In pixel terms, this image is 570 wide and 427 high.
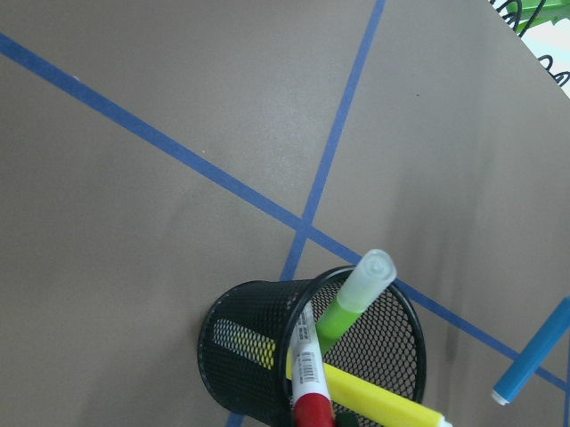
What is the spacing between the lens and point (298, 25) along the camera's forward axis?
1.096 ft

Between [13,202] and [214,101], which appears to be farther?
[214,101]

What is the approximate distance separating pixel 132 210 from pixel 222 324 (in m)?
0.08

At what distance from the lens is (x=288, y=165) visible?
306 mm

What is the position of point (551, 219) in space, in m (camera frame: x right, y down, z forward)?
(0.332, 0.005, 0.513)

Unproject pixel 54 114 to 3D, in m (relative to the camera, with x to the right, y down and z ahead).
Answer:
(-0.126, -0.055, 0.225)

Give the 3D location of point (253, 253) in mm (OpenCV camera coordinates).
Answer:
(-21, 26, 278)

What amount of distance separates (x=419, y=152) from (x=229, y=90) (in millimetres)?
197

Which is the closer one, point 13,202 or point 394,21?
point 13,202

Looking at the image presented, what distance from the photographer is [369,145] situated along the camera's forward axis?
1.168ft

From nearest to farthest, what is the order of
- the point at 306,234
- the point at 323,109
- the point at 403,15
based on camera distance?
the point at 306,234
the point at 323,109
the point at 403,15

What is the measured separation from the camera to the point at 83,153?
0.23m

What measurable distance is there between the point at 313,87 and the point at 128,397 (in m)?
0.25

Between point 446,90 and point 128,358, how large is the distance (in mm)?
390

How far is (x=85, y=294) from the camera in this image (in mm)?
219

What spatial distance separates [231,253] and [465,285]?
247mm

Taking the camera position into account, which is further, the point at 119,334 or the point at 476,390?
the point at 476,390

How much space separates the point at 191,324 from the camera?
0.812ft

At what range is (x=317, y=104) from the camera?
331mm

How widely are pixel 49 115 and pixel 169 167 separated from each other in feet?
0.23

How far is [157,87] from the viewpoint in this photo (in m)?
0.26

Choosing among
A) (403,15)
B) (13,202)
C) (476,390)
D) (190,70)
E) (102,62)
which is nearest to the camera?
(13,202)

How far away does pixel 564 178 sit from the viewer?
54.9 cm
